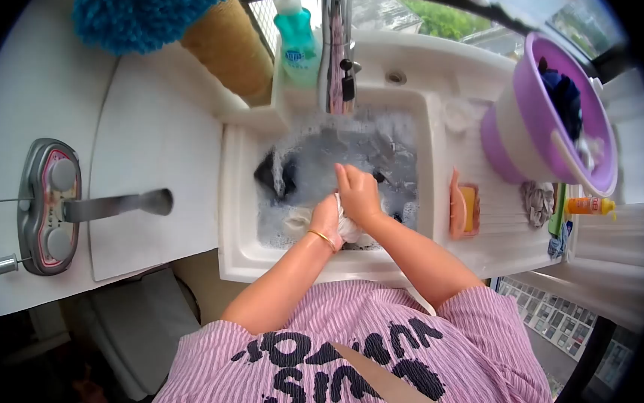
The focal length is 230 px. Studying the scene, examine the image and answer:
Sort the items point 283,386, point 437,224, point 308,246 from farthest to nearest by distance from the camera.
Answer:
point 437,224 > point 308,246 > point 283,386

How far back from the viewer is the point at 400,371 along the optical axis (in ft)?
0.587

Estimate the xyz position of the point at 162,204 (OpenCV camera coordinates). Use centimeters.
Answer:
(-18.5, 0.2, 22.1)

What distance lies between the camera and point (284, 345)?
0.228m

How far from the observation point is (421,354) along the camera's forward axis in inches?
7.59

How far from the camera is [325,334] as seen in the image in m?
0.306

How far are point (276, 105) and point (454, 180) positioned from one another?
434 millimetres

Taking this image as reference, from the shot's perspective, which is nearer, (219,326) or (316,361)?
(316,361)

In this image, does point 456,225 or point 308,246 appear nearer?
point 308,246

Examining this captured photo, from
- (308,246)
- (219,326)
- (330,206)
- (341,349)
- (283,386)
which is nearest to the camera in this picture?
(283,386)

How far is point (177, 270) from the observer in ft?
4.698

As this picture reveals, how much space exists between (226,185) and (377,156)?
0.383 m

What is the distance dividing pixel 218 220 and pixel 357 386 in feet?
1.529

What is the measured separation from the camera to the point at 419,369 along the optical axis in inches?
6.79

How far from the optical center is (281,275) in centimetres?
36.2

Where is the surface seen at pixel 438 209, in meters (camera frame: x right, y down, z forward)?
(0.270, 0.018, 0.487)

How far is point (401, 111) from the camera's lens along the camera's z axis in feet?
1.848

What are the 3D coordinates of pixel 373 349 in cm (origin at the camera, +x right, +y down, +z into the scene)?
(6.2, 17.3, 22.5)

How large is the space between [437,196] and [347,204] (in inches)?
8.96

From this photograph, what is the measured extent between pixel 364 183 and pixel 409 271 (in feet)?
0.596

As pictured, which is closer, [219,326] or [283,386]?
[283,386]

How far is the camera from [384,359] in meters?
0.205

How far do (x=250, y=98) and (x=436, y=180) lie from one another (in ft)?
1.571
